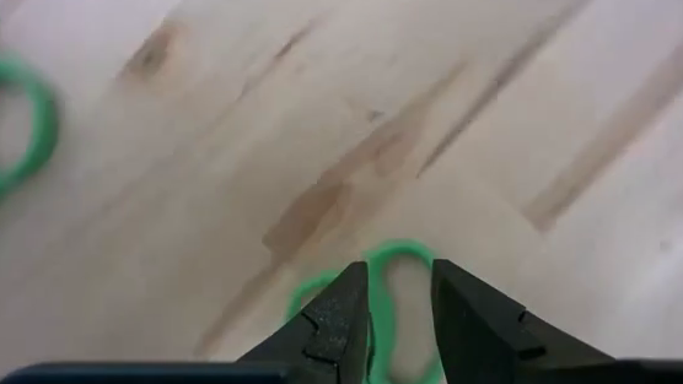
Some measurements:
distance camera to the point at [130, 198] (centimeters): 13
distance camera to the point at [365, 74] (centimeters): 12
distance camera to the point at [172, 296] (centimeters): 13
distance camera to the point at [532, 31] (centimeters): 12
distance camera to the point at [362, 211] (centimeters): 13
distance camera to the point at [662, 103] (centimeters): 12
